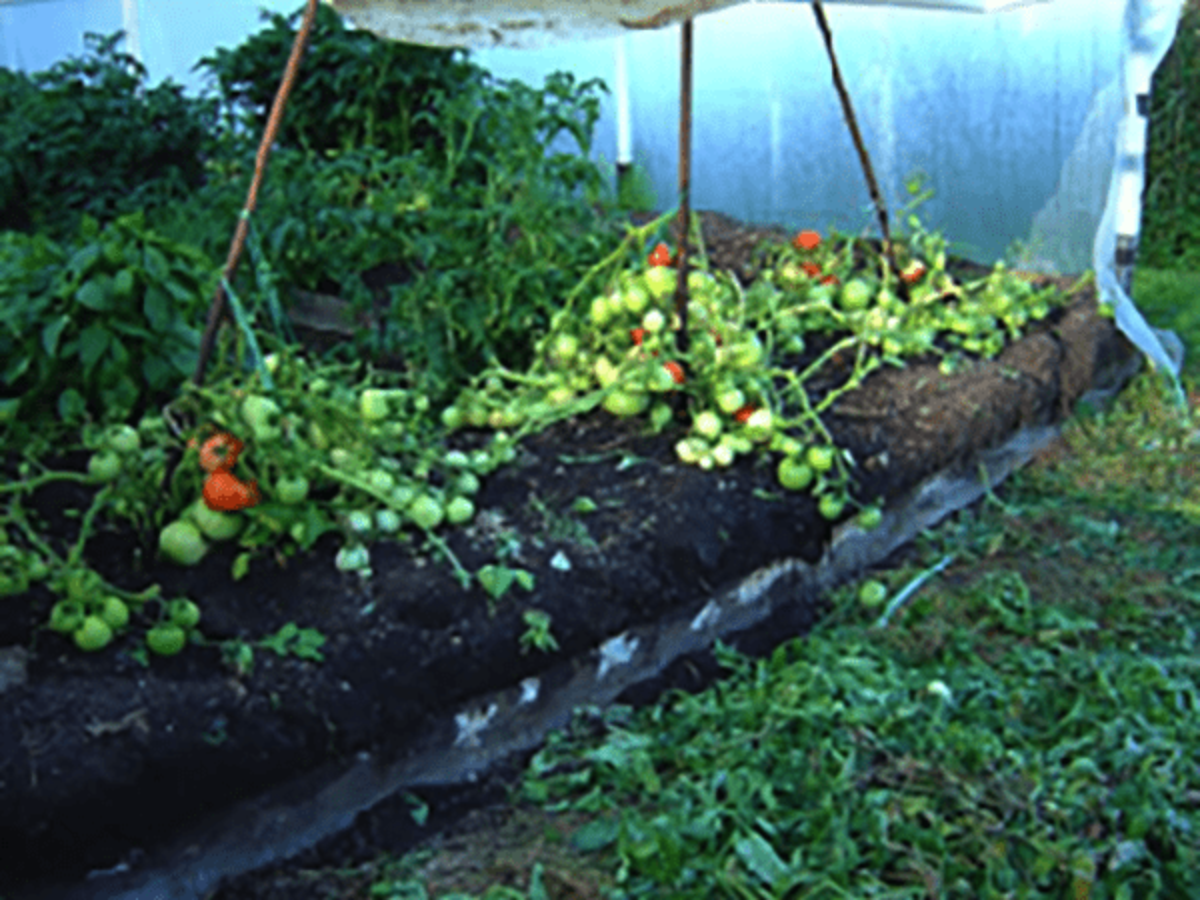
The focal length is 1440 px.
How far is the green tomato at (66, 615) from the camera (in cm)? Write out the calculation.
Edges: (49, 617), (84, 617)
Actual size ≈ 6.3 cm
Size in the image = 84 - 49 = 35 px
Depth = focal length * actual size / size in the image = 1440 * 6.3 / 35 = 259.2 cm
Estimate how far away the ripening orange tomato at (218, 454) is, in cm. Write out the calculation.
Edges: (198, 449), (242, 449)
Actual size ≈ 8.8 cm
Size in the image = 242 - 198 = 44 px
Depth = focal length * actual size / size in the image = 1440 * 8.8 / 44 = 288.0 cm
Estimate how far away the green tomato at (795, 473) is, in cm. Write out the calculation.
Edges: (776, 473), (814, 473)
Actual size ≈ 8.9 cm
Size in the image = 814 - 776 = 38 px
Depth = focal length * actual size / size in the image = 1440 * 8.9 / 38 = 337.3 cm
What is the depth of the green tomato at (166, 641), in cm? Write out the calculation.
Edges: (145, 638), (187, 638)
Actual size ≈ 7.5 cm
Size in the image = 187 - 145 = 42 px
Depth = focal length * actual size / size in the image = 1440 * 7.5 / 42 = 257.1 cm
